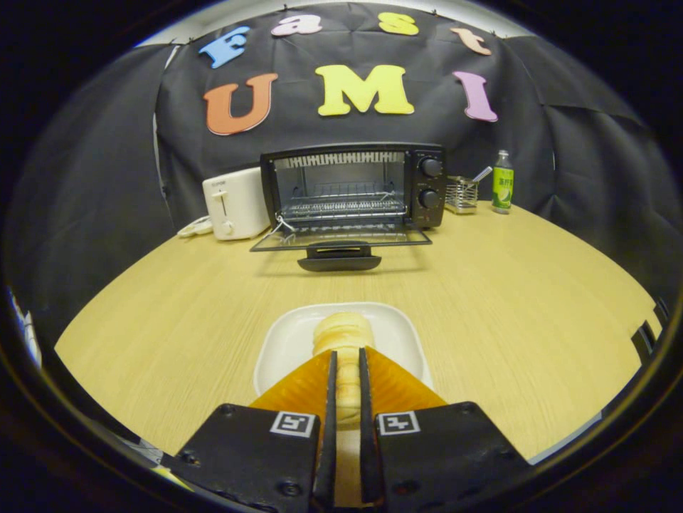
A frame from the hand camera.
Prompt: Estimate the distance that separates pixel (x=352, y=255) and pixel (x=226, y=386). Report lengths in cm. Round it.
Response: 23 centimetres

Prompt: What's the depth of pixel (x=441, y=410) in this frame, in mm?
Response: 64 millimetres

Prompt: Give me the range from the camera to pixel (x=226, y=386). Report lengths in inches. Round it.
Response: 6 inches

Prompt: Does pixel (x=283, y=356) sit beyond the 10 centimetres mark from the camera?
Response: yes

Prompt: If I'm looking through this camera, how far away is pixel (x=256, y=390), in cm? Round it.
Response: 15 centimetres

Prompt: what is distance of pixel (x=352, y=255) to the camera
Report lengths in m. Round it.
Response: 0.31 metres

